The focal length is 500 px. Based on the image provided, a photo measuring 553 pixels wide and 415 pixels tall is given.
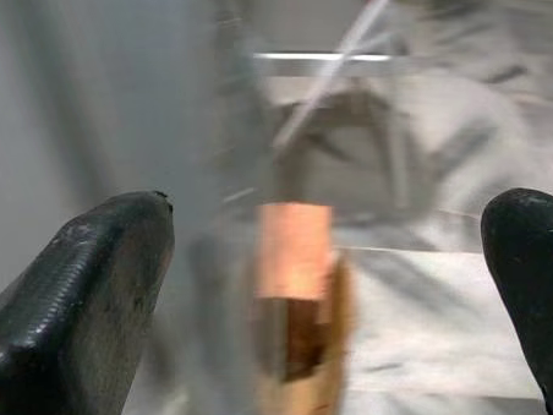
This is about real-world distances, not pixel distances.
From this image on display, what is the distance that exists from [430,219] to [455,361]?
1.124 ft

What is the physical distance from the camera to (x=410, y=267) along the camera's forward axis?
102.7 cm

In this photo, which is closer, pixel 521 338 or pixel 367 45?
pixel 521 338

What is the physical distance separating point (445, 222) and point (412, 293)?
22.6 cm

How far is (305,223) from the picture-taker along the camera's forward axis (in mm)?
860

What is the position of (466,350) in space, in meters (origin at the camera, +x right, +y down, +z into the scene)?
(0.347, 0.262, 0.907)

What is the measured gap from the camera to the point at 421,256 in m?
1.047

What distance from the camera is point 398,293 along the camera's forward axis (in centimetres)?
98.4

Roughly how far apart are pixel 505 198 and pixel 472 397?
0.877m

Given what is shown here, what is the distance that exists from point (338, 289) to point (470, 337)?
26.3cm

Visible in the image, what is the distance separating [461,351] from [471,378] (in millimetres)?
49

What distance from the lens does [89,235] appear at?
0.245ft

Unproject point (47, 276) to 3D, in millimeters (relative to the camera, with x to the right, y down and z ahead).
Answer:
(-30, 9, 67)

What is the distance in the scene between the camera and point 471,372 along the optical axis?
88.2cm

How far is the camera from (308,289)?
0.775m

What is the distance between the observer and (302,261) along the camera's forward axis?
809 millimetres

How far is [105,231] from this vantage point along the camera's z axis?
0.076 meters

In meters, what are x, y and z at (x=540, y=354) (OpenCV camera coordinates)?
(0.043, 0.024, 0.080)

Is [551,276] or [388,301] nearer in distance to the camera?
[551,276]

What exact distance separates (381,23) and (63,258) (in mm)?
846

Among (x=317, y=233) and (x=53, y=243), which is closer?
(x=53, y=243)
